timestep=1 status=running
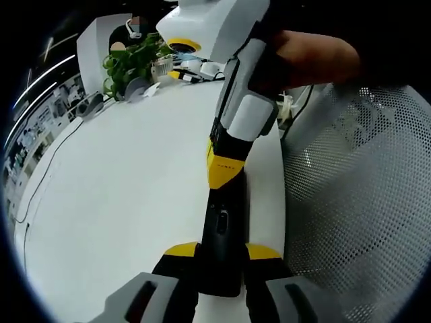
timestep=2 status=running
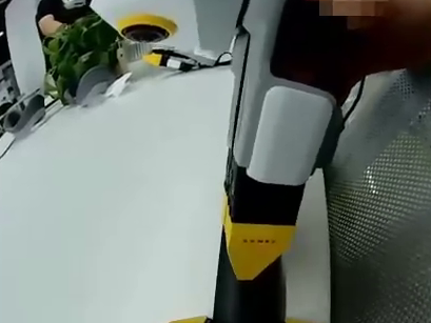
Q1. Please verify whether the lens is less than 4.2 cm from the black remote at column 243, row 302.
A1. no

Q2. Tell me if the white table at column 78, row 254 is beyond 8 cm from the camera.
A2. yes

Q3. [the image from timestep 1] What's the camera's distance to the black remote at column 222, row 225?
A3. I'd say 11.5 cm.

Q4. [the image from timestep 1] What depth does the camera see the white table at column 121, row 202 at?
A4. The camera is 14.7 cm from the white table at column 121, row 202.

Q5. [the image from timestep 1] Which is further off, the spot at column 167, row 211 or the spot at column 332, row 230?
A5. That would be the spot at column 167, row 211.

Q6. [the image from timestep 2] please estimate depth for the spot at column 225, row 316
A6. Somewhere near 9.3 cm.

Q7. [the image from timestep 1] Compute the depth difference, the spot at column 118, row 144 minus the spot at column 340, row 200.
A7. Estimated 13.9 cm.

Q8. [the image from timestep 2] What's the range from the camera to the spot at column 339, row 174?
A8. Close to 17.4 cm.

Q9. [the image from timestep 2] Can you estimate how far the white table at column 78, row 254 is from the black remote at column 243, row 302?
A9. Close to 14.6 cm.

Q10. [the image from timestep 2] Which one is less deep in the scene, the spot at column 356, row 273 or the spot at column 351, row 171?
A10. Going with the spot at column 356, row 273.

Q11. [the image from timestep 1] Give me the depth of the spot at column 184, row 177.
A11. Around 17.3 cm.

